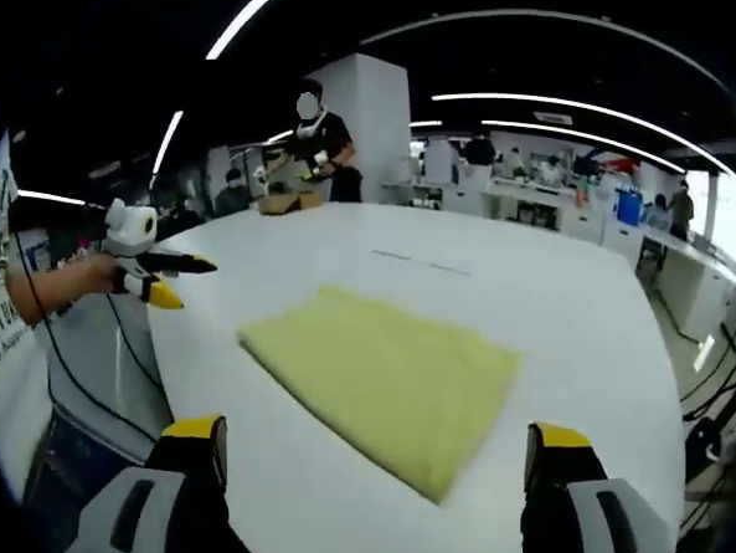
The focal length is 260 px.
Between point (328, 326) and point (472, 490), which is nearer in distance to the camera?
point (472, 490)

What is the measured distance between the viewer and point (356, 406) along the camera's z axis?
0.826ft

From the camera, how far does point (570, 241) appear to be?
756mm

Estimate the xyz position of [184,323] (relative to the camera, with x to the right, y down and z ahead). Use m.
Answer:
(-0.371, 0.086, 0.431)

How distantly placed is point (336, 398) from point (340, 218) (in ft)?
3.130

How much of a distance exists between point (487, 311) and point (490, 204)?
2420 millimetres

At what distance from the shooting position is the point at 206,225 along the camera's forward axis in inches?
60.00

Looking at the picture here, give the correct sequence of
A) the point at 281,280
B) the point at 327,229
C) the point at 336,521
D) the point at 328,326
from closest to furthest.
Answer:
the point at 336,521 < the point at 328,326 < the point at 281,280 < the point at 327,229

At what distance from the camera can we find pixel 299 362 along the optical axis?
323 millimetres

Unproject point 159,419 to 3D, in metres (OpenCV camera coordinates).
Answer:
(-0.276, 0.178, 0.224)

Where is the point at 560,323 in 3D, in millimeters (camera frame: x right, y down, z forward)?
(312, 69, 339)

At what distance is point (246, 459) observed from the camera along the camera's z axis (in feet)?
0.629

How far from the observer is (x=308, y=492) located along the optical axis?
0.537ft

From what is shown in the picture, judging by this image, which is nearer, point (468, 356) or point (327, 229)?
point (468, 356)

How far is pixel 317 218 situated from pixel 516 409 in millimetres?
1108

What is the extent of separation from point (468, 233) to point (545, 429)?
2.697 feet

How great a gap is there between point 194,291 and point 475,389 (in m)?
0.651

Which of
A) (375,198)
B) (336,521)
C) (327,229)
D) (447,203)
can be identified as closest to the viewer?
(336,521)

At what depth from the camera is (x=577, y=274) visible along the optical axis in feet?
1.685

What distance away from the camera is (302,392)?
275mm

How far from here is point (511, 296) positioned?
437 millimetres

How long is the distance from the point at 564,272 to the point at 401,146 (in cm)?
305.6

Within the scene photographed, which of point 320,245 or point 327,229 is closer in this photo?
point 320,245
